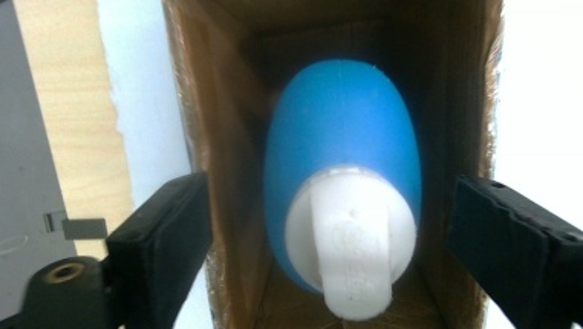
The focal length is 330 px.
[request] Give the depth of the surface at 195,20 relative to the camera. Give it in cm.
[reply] 11.6 cm
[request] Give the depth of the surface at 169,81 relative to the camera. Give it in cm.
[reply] 28.2 cm
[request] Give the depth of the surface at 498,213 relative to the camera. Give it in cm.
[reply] 7.3 cm
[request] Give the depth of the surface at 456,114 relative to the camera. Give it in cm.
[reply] 11.8 cm
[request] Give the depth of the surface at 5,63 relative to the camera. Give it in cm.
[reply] 99.6 cm
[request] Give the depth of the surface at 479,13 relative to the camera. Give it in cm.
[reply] 9.9 cm
